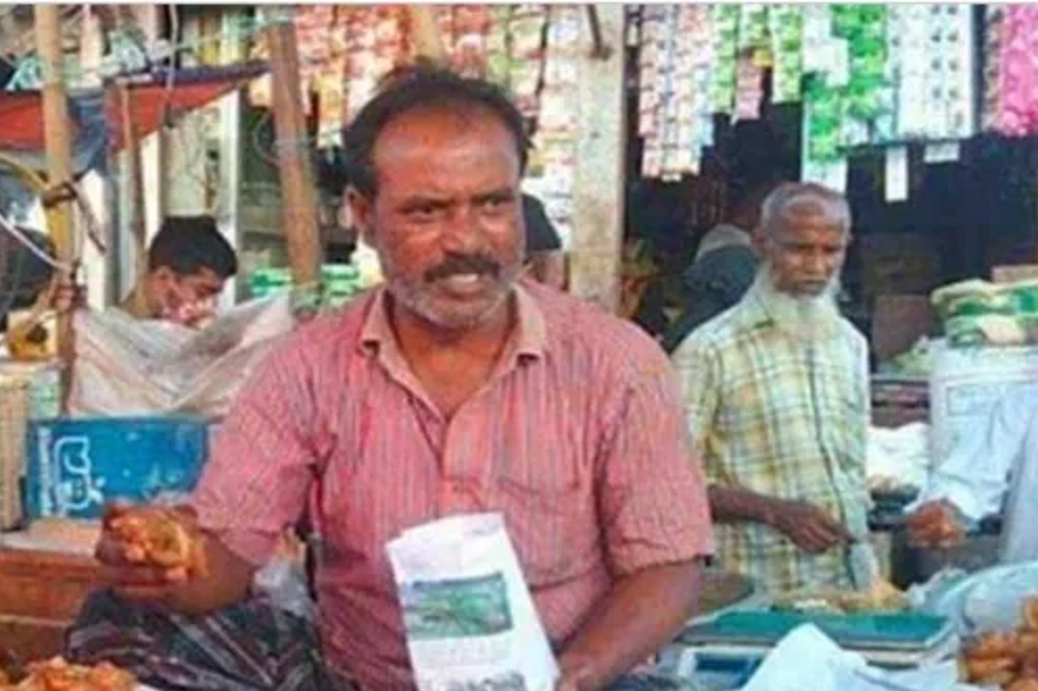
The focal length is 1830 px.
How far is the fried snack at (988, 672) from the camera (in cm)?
313.3
